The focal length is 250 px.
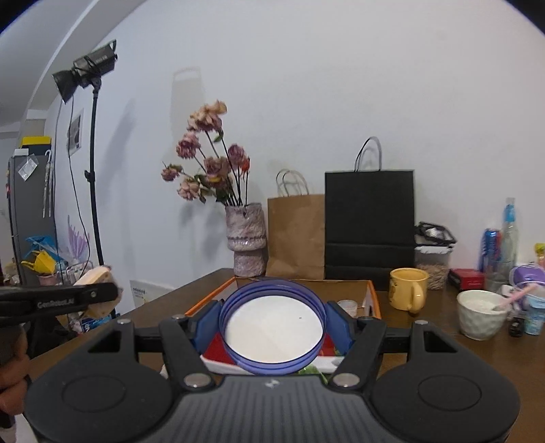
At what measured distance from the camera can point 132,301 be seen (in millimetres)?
1410

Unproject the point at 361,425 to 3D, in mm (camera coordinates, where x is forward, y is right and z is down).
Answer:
(40, 18, 36)

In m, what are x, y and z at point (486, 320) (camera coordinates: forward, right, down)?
(0.311, 0.370, 0.130)

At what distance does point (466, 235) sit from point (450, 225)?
66mm

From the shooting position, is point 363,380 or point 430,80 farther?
point 430,80

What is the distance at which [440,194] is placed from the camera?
62.7 cm

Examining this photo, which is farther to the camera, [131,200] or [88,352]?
[131,200]

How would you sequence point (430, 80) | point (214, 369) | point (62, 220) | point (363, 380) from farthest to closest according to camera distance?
point (62, 220)
point (430, 80)
point (214, 369)
point (363, 380)

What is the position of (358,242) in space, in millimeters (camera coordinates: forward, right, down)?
(660, 229, -10)

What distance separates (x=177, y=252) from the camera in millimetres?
1126

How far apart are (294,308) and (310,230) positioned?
620mm

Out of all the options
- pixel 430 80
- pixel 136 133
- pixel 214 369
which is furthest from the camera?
pixel 136 133

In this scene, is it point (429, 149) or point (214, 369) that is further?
point (429, 149)

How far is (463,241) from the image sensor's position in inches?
24.40

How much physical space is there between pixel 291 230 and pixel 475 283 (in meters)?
0.585

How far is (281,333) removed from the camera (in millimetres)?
134

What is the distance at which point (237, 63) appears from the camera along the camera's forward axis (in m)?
0.810

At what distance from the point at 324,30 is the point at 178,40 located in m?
0.757

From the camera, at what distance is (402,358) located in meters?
0.342

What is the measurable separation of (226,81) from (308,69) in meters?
0.342

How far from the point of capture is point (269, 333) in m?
0.134

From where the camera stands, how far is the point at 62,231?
1.856 meters

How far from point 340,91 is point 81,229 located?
202.7cm
